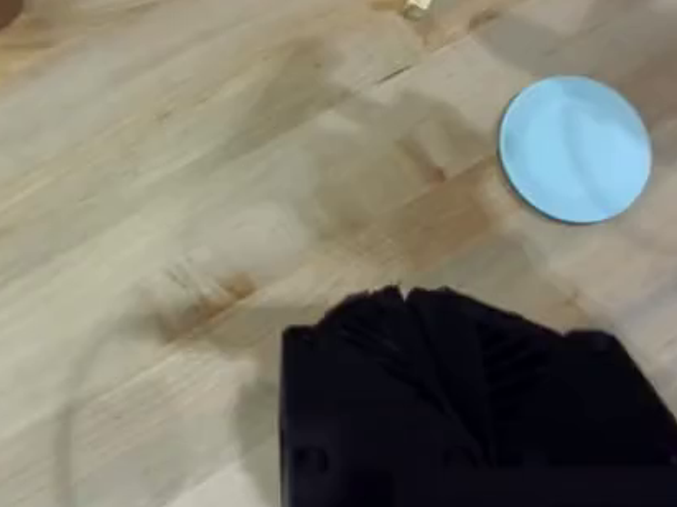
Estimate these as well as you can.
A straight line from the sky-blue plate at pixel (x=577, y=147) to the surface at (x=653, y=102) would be 0.078m long.
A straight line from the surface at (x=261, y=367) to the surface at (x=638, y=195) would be 0.305m long.
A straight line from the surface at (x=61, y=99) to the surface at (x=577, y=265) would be 0.397m long.
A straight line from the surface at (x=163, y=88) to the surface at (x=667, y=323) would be 0.406m long.
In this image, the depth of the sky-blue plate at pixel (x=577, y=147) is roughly 0.475m.
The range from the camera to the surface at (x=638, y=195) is 0.472m.
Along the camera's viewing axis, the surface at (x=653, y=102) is 0.499m out.
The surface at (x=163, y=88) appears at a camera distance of 0.435m.
